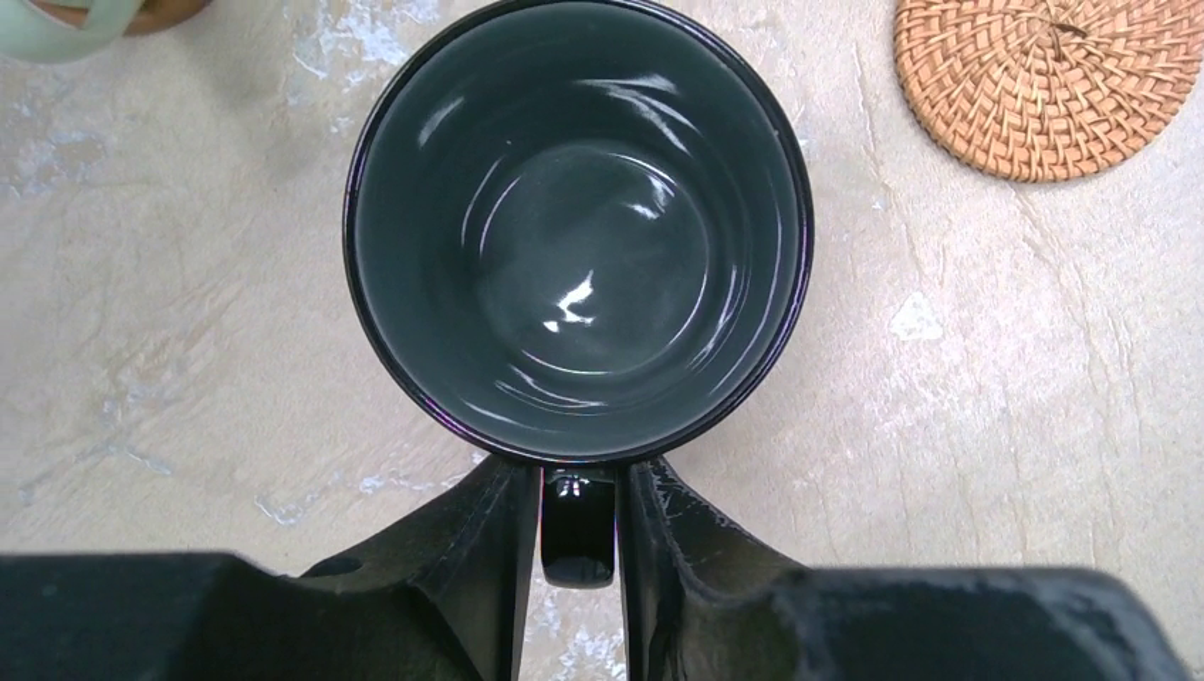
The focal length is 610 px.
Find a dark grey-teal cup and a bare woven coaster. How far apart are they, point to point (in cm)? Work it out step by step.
Dark grey-teal cup: at (578, 237), depth ≈ 15.2 cm
Bare woven coaster: at (1047, 81), depth ≈ 19.7 cm
Offset across the image ≈ 16.2 cm
Depth offset = 19.7 - 15.2 = 4.5 cm
Distance = √(offset across the image² + depth offset²) = √(16.2² + 4.5²) = 16.8 cm
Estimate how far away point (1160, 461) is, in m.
0.211
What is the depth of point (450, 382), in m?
0.132
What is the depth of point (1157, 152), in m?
0.204
